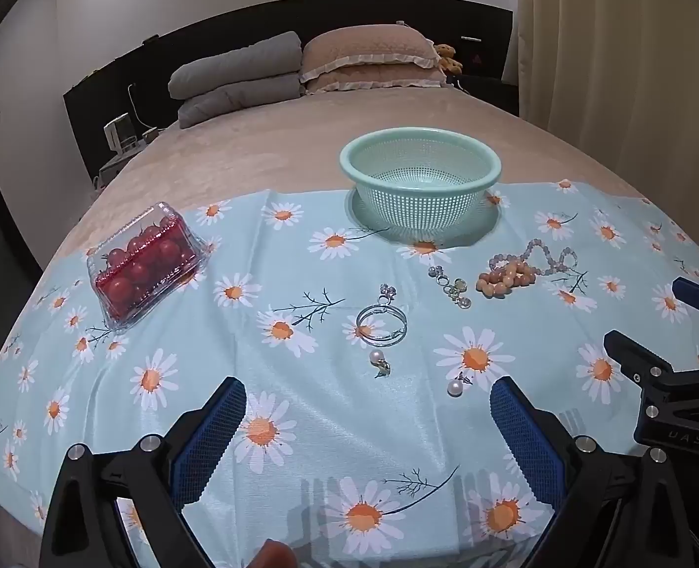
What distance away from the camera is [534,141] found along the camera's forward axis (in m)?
0.632

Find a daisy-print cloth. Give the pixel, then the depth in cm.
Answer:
(318, 417), 21.2 cm

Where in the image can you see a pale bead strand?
(546, 259)

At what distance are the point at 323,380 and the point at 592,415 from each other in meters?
0.236

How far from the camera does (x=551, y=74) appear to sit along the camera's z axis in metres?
1.027

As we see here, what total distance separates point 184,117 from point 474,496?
5.169ft

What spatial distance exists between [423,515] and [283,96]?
4.834ft

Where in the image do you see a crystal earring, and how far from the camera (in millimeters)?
(450, 285), 302 millimeters

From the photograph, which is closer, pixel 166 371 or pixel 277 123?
pixel 166 371

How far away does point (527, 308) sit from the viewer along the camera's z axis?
268mm

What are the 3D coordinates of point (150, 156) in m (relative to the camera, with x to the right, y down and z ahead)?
(-0.723, -0.463, 0.858)

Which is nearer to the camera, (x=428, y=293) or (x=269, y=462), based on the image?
(x=269, y=462)

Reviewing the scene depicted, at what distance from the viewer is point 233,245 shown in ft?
1.211

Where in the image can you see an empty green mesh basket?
(419, 156)

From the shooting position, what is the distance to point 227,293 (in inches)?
12.13

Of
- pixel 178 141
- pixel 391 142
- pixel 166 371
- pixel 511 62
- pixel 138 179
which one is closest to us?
pixel 166 371

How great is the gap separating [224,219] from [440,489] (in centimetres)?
42.4

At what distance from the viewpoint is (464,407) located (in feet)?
0.674

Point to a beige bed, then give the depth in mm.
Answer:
[269, 141], 682 mm

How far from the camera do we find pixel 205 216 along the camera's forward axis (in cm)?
43.2

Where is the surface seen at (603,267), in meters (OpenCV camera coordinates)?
(0.324, -0.024, 0.291)

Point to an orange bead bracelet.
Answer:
(506,275)

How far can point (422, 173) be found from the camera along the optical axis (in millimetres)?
456
